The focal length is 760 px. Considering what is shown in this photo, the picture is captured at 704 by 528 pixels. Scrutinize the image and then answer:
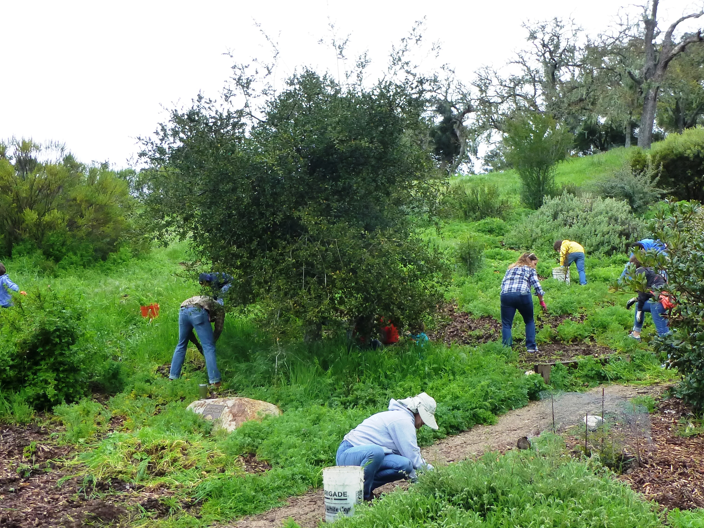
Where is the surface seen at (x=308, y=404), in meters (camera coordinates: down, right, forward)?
(1.75, -0.55, 9.50)

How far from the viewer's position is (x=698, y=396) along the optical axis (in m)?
8.36

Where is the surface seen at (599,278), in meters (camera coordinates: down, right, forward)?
(0.32, 5.64, 17.09)

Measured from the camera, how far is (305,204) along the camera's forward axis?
1115cm

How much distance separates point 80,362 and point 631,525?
7522mm

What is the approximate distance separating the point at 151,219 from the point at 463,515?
27.3ft

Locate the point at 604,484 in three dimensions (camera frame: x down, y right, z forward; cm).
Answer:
(152, 174, 522)

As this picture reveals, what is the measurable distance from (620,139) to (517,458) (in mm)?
48287

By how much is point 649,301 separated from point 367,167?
491 cm

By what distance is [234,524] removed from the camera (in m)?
6.46

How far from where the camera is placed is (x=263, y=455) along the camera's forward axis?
25.8ft

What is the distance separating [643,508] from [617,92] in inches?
1678

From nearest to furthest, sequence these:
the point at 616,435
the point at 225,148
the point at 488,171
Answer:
the point at 616,435 < the point at 225,148 < the point at 488,171

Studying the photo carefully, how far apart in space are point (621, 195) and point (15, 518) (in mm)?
21323

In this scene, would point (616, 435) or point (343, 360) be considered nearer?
point (616, 435)

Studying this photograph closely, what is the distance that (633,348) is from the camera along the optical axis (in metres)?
11.9

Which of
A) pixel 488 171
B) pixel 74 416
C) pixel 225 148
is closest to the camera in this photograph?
pixel 74 416

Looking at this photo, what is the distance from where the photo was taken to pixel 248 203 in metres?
11.1

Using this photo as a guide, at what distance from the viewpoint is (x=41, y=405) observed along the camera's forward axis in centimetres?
971

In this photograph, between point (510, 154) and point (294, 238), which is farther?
point (510, 154)

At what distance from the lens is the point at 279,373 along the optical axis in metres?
10.4

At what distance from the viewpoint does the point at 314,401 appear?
378 inches
